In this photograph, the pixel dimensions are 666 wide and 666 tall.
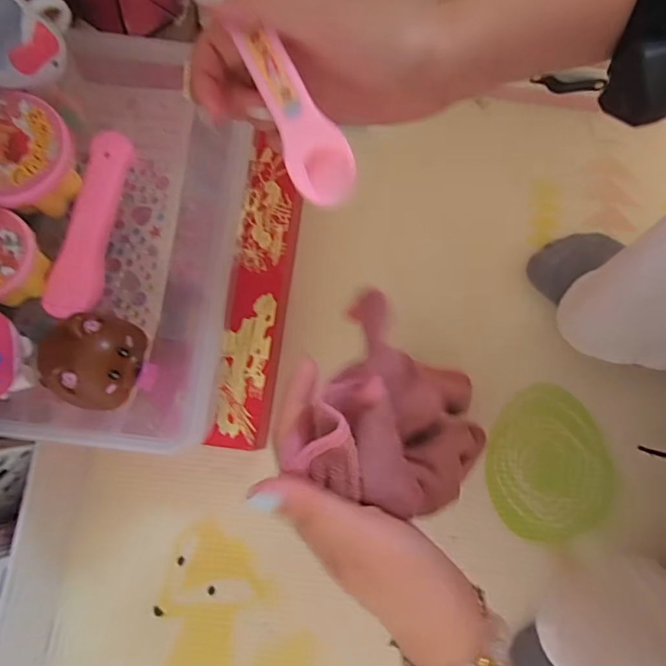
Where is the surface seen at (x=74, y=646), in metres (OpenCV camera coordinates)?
(-0.208, 0.252, 0.387)

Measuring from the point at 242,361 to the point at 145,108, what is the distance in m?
0.21

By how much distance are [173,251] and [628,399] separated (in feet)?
1.37

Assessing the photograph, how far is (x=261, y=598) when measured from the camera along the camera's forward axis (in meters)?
0.40

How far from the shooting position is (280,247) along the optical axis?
0.39 m

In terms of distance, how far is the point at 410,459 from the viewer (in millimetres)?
243

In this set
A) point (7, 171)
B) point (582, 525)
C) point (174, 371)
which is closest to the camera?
point (7, 171)

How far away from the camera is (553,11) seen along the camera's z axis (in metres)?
0.21

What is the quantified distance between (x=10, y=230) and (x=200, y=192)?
0.14 meters

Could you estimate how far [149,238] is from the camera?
0.36 m

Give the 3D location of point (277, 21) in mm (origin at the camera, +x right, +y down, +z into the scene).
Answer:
(-23, -128, 198)

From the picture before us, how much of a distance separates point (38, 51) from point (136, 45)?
0.309 ft

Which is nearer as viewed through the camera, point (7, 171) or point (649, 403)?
point (7, 171)

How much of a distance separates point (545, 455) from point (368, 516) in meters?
0.29

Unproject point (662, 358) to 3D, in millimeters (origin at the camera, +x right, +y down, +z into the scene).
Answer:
(267, 21, 390)

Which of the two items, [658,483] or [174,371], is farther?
[658,483]

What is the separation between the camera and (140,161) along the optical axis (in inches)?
14.78

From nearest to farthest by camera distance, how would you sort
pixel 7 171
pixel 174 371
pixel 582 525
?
pixel 7 171 < pixel 174 371 < pixel 582 525

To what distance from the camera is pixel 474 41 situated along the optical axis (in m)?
0.21

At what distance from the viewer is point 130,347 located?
0.27 metres

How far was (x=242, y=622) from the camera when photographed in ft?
1.29

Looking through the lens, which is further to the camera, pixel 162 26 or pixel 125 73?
pixel 162 26

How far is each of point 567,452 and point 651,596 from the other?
0.15 m
